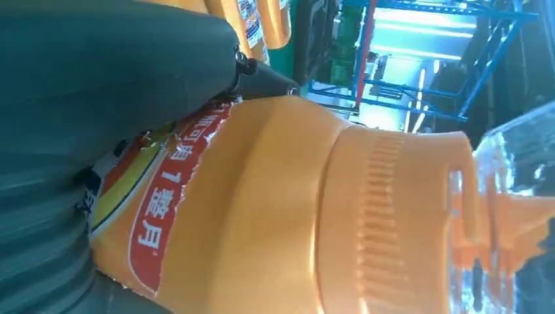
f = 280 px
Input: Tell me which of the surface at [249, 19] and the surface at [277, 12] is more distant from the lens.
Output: The surface at [277, 12]
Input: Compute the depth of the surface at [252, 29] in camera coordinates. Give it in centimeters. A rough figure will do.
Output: ~43 cm
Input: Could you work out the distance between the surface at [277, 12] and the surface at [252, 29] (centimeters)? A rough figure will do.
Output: ~9 cm
